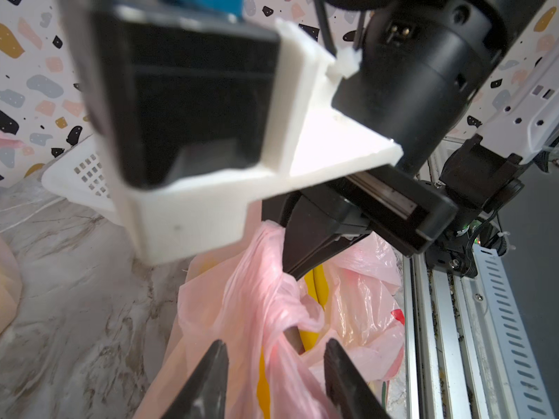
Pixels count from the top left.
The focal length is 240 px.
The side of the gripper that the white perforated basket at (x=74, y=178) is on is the left.
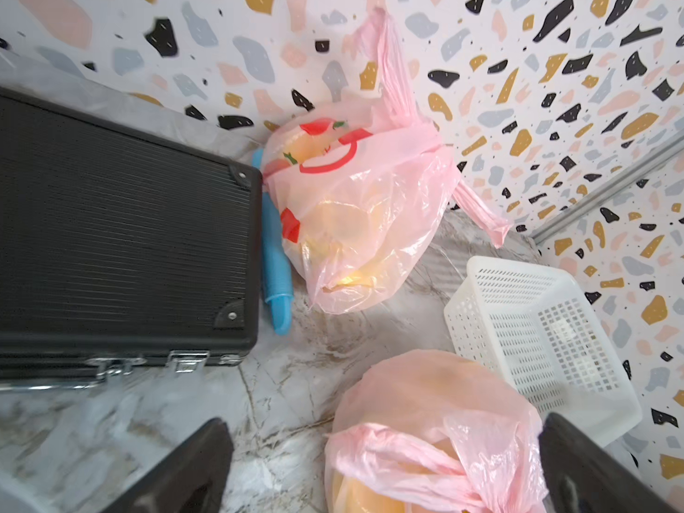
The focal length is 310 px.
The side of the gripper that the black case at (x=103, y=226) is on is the left.
